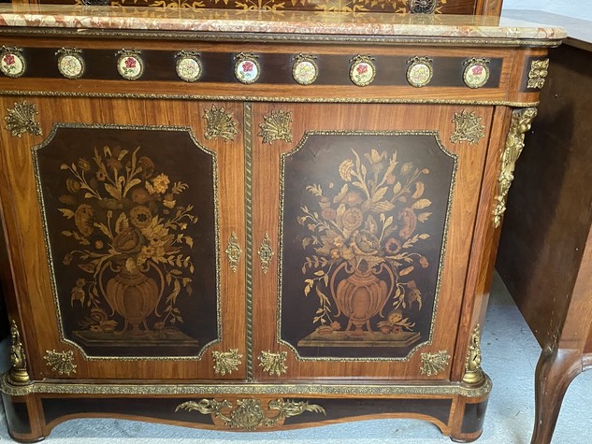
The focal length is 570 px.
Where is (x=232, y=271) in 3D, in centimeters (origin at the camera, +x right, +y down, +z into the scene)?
(-14, 11, 120)

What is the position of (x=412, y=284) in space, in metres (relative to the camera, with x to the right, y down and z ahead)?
(0.25, 0.14, 1.22)

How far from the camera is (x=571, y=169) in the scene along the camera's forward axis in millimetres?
1183

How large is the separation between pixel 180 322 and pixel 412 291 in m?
0.51

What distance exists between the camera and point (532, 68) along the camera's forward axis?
3.40 feet

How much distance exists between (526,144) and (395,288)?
1.81ft

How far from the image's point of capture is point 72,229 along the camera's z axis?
1142 millimetres

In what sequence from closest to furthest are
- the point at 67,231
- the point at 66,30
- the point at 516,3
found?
the point at 66,30 → the point at 67,231 → the point at 516,3

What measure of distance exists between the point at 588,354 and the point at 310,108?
0.79 metres

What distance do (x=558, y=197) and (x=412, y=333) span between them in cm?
43

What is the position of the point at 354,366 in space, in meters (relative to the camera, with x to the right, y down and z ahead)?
(0.14, 0.33, 1.30)

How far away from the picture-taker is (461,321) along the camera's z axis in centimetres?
126

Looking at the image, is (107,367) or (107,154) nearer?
(107,154)

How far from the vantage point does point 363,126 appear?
1080mm

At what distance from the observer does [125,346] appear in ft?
4.13

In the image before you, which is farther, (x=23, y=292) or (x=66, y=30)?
(x=23, y=292)

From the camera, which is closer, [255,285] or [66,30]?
[66,30]

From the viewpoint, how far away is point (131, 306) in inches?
48.0

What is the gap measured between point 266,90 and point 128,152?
0.29 metres

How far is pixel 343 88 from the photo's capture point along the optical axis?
1046 millimetres

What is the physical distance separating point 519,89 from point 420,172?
23 cm

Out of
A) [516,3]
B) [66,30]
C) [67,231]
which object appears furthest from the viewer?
[516,3]

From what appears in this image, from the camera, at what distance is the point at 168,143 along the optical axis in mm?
1077
